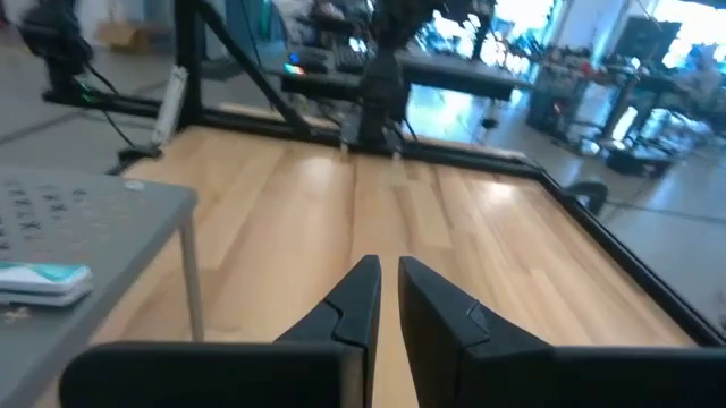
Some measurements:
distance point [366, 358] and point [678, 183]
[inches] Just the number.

198.2

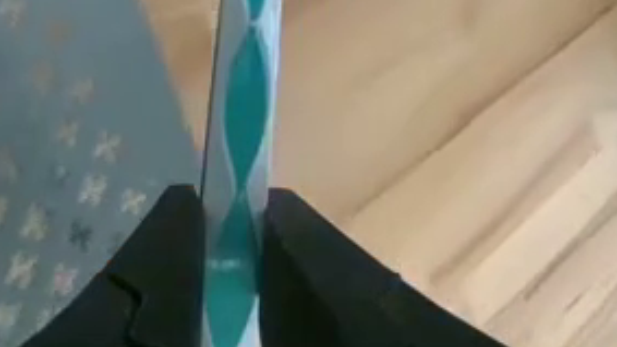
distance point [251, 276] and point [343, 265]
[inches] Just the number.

0.8

